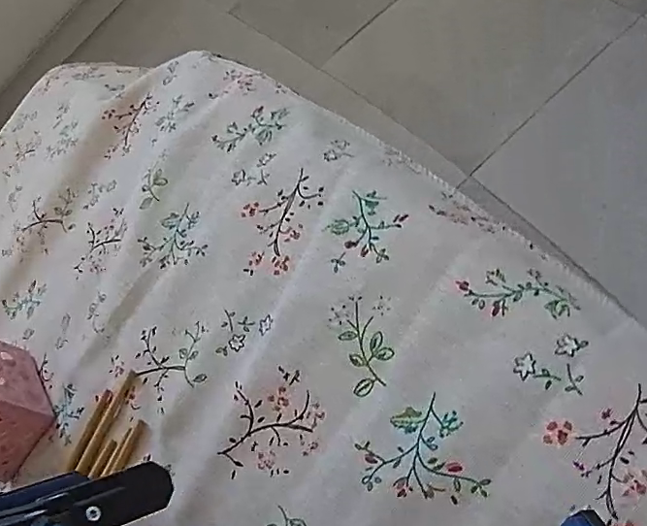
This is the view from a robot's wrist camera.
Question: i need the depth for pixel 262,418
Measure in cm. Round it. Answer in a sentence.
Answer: Pixel 262,418 has a depth from the camera of 27 centimetres.

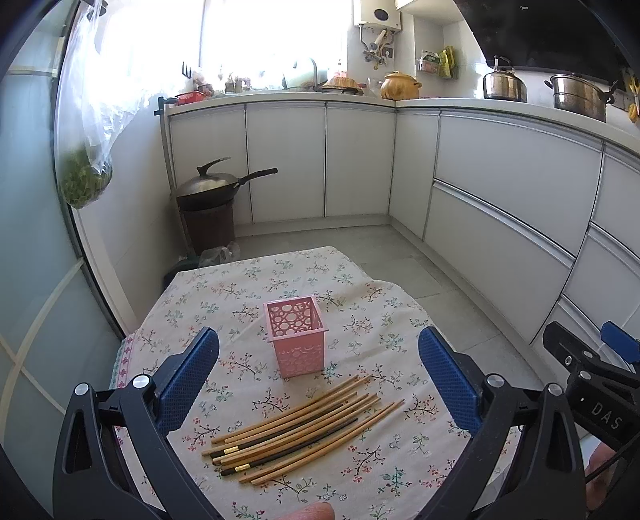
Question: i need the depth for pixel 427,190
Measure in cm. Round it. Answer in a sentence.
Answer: Pixel 427,190 has a depth from the camera of 105 centimetres.

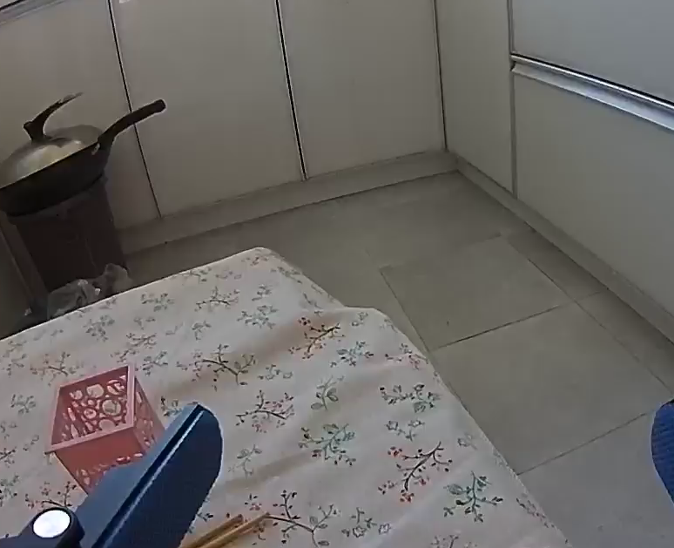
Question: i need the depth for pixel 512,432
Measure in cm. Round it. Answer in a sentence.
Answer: Pixel 512,432 has a depth from the camera of 71 centimetres.

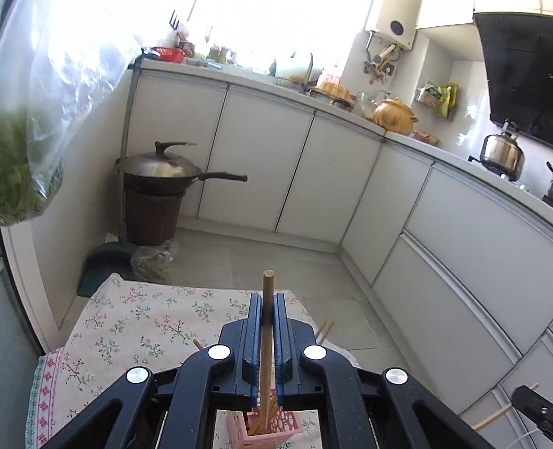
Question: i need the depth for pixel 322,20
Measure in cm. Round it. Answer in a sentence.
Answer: Pixel 322,20 has a depth from the camera of 139 centimetres.

